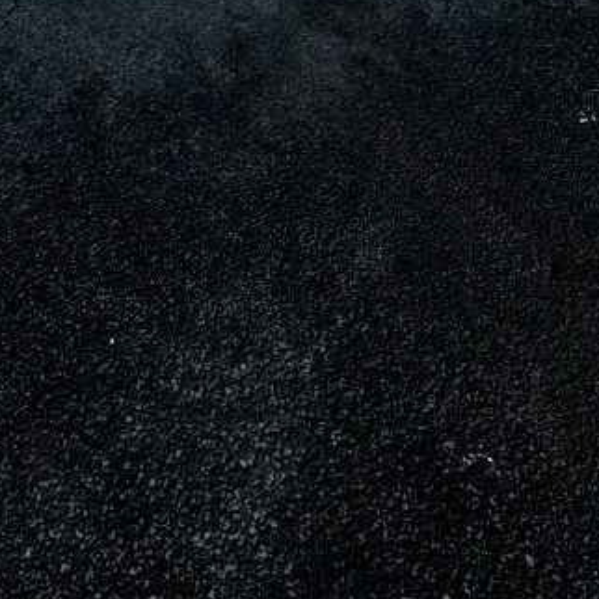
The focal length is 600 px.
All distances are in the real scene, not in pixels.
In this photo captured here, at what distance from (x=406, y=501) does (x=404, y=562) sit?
0.39 feet

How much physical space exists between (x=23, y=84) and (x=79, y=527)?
1.59 meters

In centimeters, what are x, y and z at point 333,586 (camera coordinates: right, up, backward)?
(6, -53, -108)

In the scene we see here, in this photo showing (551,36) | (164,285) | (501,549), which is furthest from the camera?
(551,36)

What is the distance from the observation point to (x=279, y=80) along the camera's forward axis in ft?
6.73

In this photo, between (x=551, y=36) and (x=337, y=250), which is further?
(x=551, y=36)

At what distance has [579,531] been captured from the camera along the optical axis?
1.17 m

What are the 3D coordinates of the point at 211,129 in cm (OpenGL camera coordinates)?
(-29, 53, -188)

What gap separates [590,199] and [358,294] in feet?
2.37

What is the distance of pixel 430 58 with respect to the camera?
2.15 metres

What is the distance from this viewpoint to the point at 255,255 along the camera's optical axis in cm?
156

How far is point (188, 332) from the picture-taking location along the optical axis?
1.40 meters

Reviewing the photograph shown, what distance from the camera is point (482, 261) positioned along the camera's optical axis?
158 cm

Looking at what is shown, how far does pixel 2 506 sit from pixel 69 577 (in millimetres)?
210

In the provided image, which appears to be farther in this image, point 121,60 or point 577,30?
point 577,30

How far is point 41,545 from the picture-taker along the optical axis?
108 cm

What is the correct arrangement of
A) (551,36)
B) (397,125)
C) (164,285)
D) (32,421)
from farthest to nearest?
(551,36), (397,125), (164,285), (32,421)

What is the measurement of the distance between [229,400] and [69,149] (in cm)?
102

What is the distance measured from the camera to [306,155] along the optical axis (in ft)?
5.96

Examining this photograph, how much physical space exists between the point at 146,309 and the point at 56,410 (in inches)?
12.9

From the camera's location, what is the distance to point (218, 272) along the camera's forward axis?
1523 millimetres

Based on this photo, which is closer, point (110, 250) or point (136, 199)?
point (110, 250)

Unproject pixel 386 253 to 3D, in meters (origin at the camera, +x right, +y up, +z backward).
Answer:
(0.21, 0.11, -1.59)
